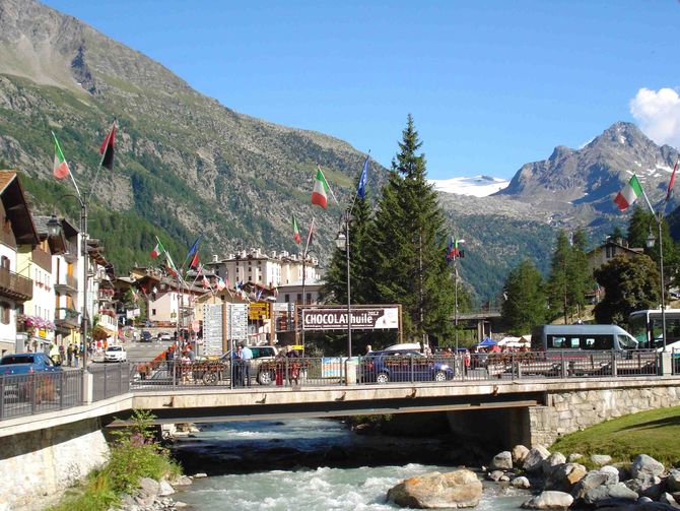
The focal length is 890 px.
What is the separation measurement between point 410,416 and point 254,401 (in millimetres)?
17323

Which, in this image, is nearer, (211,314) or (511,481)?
(511,481)

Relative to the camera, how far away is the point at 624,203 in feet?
158

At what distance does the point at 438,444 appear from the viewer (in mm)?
45969

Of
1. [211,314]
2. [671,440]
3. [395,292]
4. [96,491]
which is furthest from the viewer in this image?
[395,292]

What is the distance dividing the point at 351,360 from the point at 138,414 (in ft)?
33.6

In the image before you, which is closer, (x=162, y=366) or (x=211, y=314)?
(x=162, y=366)

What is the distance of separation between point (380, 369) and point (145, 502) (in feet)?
46.1

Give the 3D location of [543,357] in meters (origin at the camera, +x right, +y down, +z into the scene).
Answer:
(10.35, 5.16, 45.28)

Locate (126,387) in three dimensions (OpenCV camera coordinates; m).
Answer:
(-8.44, 5.21, 35.19)

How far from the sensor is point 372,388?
122 ft

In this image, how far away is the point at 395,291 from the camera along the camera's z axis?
7194cm

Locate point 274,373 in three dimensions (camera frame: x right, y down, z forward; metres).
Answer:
(-2.93, 5.28, 39.91)

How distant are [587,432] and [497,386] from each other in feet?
14.5

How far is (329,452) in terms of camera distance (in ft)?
138

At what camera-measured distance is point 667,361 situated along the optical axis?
142ft

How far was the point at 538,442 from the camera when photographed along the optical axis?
129 feet

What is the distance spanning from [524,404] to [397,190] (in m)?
39.3

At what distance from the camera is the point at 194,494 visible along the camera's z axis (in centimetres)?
3344

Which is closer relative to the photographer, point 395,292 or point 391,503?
point 391,503

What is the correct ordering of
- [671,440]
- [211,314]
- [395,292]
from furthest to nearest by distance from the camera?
[395,292] > [211,314] > [671,440]

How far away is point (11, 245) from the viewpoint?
58688mm

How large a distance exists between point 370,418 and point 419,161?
2875 centimetres
